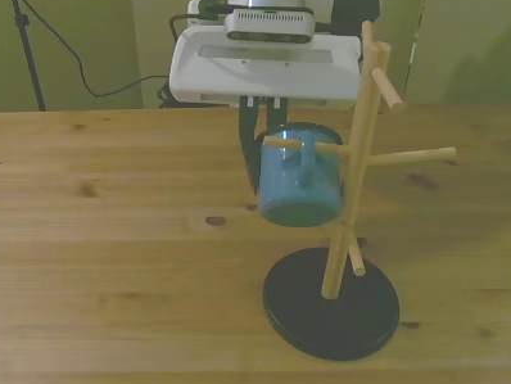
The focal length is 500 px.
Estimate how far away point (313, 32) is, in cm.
53.5
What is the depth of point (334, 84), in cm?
51.5
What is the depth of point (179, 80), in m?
0.526
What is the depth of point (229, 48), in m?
0.537
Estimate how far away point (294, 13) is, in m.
0.525
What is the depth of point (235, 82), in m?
0.522
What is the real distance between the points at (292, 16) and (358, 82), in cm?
9.7
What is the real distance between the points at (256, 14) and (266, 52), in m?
0.040
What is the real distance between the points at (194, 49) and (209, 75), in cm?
3.5
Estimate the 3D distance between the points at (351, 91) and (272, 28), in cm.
10.3
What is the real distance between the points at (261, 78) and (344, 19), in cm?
17.1
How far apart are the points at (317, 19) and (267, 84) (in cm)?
15.9
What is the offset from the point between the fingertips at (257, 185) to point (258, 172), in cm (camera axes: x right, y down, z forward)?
0.0, -1.3, -0.7
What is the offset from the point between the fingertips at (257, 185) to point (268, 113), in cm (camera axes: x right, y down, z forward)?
1.3, -7.3, 1.1
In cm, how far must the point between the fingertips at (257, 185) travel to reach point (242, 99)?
9.0
